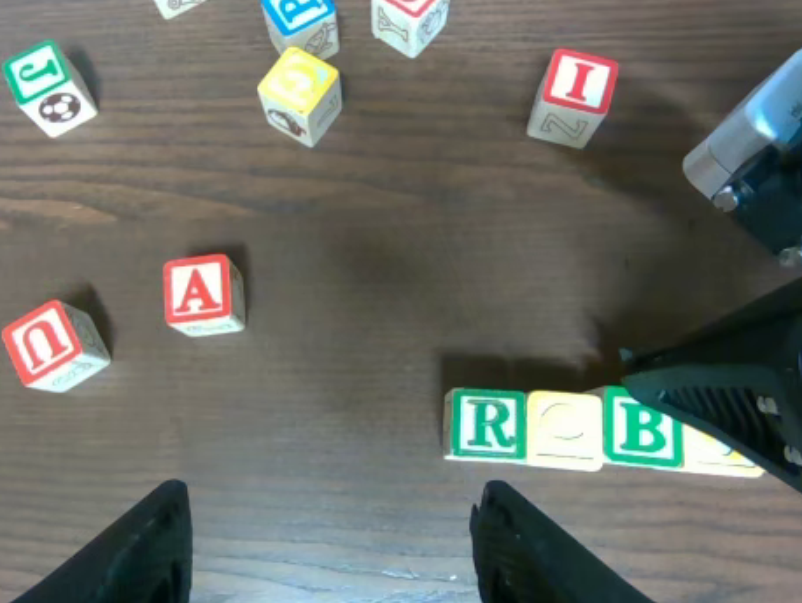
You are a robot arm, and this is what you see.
Up or down, and how much, to bring the fingers in line with the yellow cube in the wrist camera picture (m)?
Up: 0.046 m.

Along the approach axis only, how far from the fingertips to the yellow cube (m)?
0.221 m.

Left or right of the claw is the yellow cube?
Left.

